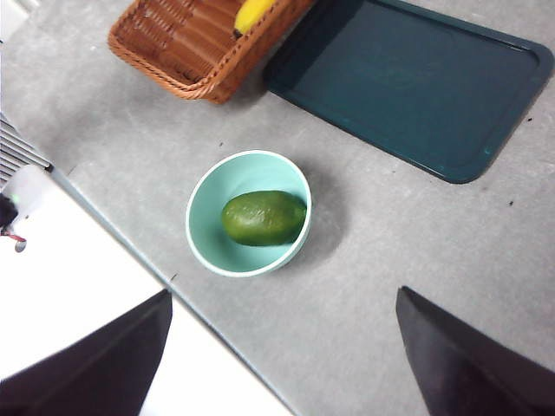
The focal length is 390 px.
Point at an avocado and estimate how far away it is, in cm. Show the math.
Location: (263, 217)
Endpoints: (264, 191), (264, 246)
Apparent size = 246 − 191 = 55 px
Physical size ≈ 5.2 cm
Depth = focal length × physical size ÷ apparent size = 390 × 5.2 ÷ 55 = 36.9 cm
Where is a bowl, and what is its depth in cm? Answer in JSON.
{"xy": [207, 217], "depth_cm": 37.9}
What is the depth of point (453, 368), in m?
0.089
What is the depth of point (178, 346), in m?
0.385
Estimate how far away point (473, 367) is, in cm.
8.1
